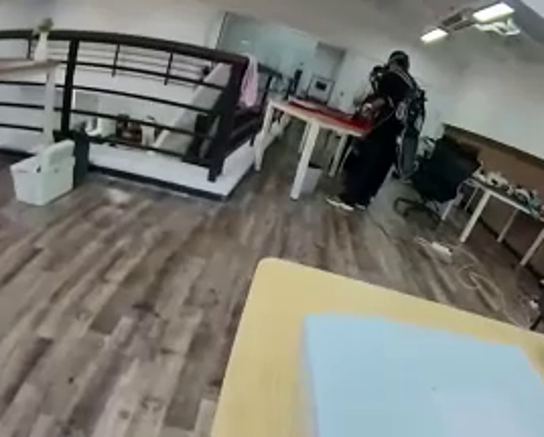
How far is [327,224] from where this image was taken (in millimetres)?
2564

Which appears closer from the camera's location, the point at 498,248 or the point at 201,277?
the point at 201,277

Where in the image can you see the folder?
(406,423)

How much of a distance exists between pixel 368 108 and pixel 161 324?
8.525 ft

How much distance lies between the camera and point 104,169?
2.464m

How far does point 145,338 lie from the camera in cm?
115.3

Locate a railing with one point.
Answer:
(143, 70)

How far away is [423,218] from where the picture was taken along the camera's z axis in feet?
12.062

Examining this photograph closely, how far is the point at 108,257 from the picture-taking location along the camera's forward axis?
1.578 metres

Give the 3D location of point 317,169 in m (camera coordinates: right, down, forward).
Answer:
(0.433, -0.487, 3.108)

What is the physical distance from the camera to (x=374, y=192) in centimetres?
307.3

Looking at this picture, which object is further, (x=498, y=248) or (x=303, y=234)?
(x=498, y=248)

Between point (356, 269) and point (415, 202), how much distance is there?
7.684ft

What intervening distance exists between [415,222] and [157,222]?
272.4 cm

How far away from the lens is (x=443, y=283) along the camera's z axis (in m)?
2.129

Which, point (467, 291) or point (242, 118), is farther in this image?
point (242, 118)

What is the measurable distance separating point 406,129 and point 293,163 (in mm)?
1684

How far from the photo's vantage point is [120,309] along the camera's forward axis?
126.6 cm

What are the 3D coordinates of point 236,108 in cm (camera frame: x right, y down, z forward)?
(-27.7, -80.5, 240.0)
